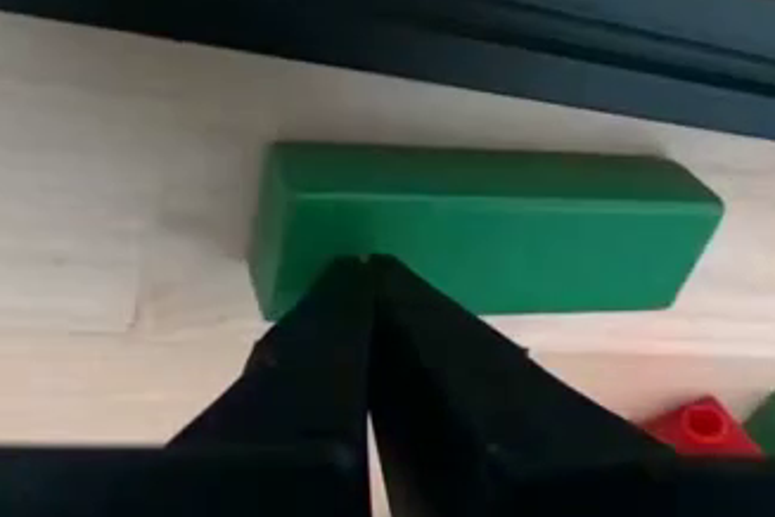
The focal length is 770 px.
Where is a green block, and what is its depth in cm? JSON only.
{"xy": [536, 231], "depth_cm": 11.9}
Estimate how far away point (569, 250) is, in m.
0.12
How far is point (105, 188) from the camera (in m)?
0.11
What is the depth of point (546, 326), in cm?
15.2
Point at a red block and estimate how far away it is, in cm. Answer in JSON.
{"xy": [700, 430], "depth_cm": 17.7}
